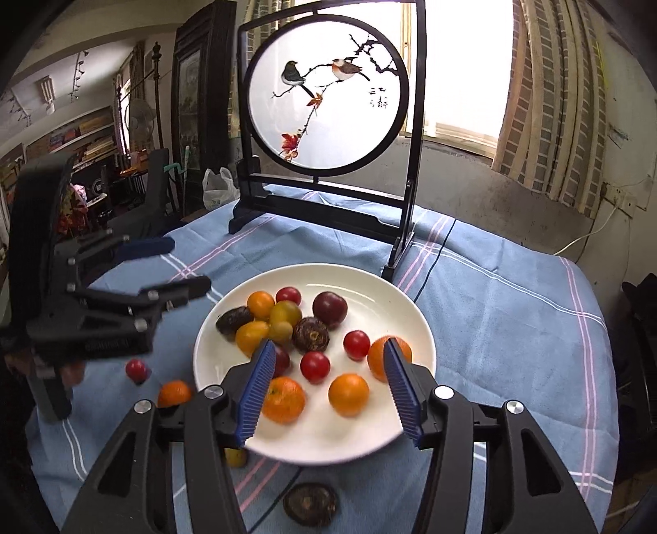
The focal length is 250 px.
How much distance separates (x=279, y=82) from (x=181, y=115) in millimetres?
1574

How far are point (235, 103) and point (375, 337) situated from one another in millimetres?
1226

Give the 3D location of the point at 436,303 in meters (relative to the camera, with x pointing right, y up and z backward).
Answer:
(0.153, -0.034, -0.343)

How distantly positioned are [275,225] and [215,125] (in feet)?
4.070

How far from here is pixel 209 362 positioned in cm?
23.7

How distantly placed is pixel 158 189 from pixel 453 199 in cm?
200.3

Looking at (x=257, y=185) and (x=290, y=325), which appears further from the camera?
(x=257, y=185)

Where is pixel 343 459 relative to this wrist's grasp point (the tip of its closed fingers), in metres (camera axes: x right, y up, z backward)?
(0.009, -0.101, -0.028)

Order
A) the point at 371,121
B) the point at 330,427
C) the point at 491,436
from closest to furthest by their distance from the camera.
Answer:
1. the point at 491,436
2. the point at 330,427
3. the point at 371,121

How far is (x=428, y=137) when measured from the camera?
0.853 meters

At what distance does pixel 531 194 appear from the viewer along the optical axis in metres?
0.710

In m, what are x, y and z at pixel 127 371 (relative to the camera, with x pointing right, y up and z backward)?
(-0.241, -0.109, -0.213)

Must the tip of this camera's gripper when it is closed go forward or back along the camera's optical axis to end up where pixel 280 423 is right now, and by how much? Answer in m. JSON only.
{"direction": "forward", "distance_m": 0.076}

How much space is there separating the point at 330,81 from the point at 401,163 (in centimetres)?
76.7

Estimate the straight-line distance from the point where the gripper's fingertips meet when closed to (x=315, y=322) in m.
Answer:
0.141

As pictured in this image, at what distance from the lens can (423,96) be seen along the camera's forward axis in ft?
0.843

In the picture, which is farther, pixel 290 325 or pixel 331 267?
pixel 331 267

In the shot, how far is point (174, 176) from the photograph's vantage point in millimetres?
1732

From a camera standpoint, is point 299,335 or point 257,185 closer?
point 299,335

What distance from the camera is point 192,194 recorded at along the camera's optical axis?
151.1 cm

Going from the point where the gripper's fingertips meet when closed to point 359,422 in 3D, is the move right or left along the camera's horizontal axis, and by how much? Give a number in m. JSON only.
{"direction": "right", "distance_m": 0.026}

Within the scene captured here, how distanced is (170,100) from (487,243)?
7.106 ft

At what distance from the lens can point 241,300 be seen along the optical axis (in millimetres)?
309

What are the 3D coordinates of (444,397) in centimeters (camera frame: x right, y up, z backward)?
(3.8, -4.0, -7.2)

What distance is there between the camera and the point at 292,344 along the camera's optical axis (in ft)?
0.892

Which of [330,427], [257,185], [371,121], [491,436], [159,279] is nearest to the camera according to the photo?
[491,436]

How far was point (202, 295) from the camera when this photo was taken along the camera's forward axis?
0.539ft
